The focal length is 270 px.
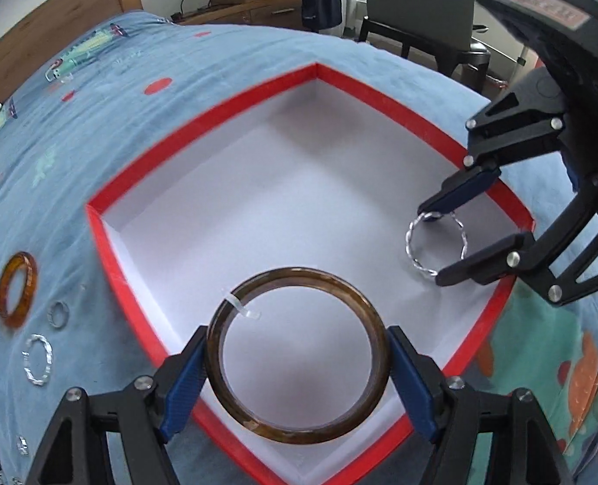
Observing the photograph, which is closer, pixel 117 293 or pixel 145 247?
pixel 117 293

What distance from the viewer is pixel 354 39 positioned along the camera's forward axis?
1398 mm

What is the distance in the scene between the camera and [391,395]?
0.365 ft

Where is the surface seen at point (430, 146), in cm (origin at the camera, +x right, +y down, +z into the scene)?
(9.1, -6.8, 16.1)

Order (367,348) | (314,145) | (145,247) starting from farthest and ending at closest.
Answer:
(314,145), (145,247), (367,348)

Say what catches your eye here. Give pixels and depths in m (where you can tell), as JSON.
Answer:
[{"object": "red box", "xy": [199, 134], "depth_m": 0.165}, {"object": "small ring", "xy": [58, 314]}, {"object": "chair", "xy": [417, 5]}, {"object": "twisted silver hoop", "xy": [415, 239]}, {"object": "amber bangle", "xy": [18, 290]}, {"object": "dark brown bangle", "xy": [359, 303]}]

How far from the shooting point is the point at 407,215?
0.160m

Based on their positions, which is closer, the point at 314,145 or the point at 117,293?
the point at 117,293

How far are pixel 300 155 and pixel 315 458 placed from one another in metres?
0.190

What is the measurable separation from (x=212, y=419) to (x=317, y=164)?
0.166m

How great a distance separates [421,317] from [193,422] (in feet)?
0.432

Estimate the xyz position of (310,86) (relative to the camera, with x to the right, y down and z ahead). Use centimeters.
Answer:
(1.0, -13.2, 19.8)

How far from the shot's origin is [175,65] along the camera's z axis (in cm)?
32.7

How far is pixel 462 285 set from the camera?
0.449 feet

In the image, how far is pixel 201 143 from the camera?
0.561 ft

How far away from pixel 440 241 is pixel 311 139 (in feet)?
0.391

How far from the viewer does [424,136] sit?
0.159 metres

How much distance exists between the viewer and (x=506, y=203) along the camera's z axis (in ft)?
0.443
